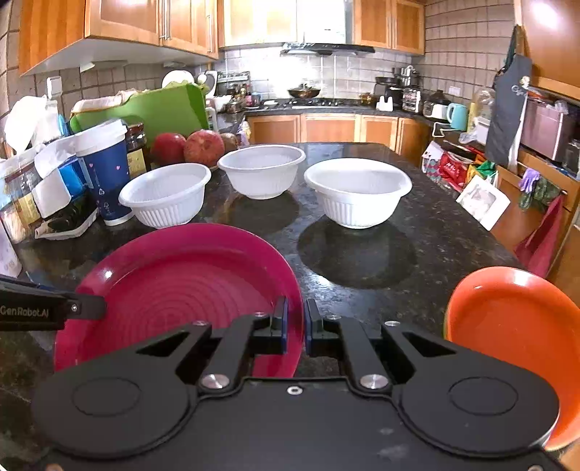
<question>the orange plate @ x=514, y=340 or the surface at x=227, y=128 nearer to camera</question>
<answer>the orange plate @ x=514, y=340</answer>
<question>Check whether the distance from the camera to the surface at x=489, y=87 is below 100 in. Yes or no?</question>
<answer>yes</answer>
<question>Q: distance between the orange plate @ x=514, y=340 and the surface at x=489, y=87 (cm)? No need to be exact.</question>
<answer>230 cm</answer>
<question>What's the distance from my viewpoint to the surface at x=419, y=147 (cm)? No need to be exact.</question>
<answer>265 cm</answer>
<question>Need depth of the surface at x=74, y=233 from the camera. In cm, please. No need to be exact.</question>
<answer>30 cm</answer>
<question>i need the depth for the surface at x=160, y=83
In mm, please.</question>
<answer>1678 mm</answer>
